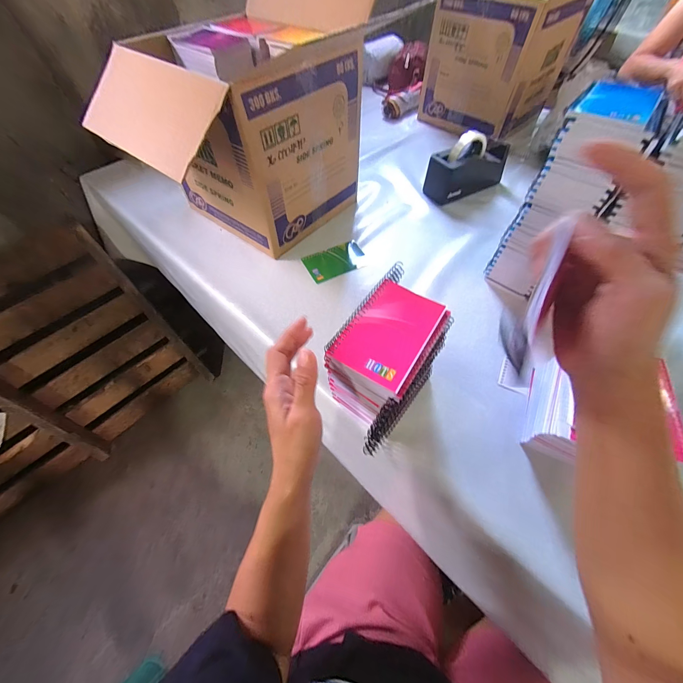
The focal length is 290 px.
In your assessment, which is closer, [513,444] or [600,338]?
[600,338]

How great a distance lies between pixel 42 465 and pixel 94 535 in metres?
0.317

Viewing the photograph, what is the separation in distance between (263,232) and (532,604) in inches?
27.05

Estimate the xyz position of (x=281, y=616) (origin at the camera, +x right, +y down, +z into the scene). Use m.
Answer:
(-0.057, 0.262, 0.280)

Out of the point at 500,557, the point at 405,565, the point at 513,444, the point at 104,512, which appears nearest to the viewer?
the point at 500,557

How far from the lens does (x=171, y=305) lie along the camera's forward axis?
1238mm

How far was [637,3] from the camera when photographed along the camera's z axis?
1591 mm

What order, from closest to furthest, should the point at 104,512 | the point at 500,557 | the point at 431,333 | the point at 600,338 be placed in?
the point at 600,338 < the point at 431,333 < the point at 500,557 < the point at 104,512

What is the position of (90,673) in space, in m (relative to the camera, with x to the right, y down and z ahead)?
(-0.721, 0.955, 0.846)

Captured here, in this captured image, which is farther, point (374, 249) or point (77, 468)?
point (77, 468)

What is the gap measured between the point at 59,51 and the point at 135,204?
1.361ft

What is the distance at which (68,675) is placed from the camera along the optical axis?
2.755 feet

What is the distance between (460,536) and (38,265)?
1219 millimetres

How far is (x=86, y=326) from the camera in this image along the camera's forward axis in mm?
989

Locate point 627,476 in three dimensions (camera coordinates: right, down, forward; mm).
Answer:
(183, 86, 189)

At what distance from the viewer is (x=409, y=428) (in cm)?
42.1

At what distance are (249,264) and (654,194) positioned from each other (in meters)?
0.594

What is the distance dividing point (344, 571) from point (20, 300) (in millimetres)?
1119

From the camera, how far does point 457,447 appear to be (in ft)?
1.348

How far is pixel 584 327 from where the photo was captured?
0.587 feet

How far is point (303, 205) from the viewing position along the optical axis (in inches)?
23.15

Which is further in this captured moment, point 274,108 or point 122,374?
point 122,374

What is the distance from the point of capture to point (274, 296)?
567 mm
